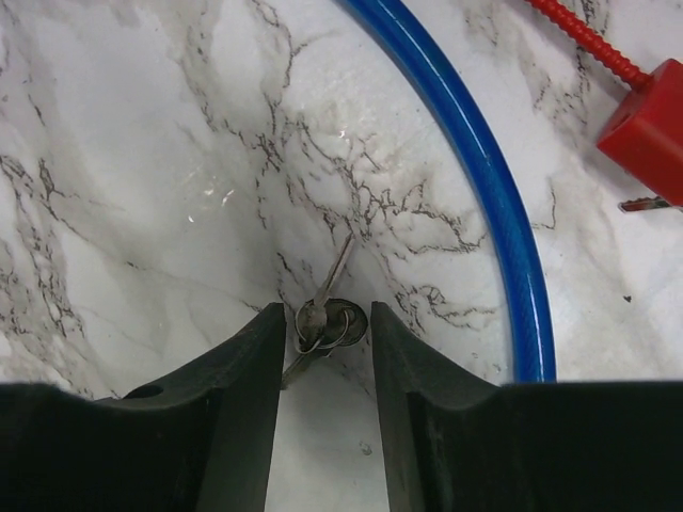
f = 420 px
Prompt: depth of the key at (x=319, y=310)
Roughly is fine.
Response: Maybe 0.15 m.

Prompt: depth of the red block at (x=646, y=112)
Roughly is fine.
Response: Maybe 0.12 m.

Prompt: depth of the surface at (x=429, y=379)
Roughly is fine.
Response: Maybe 0.08 m.

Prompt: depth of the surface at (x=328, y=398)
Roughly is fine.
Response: Maybe 0.16 m.

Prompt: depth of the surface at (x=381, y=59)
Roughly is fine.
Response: Maybe 0.15 m.

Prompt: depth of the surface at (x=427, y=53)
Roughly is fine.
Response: Maybe 0.14 m.

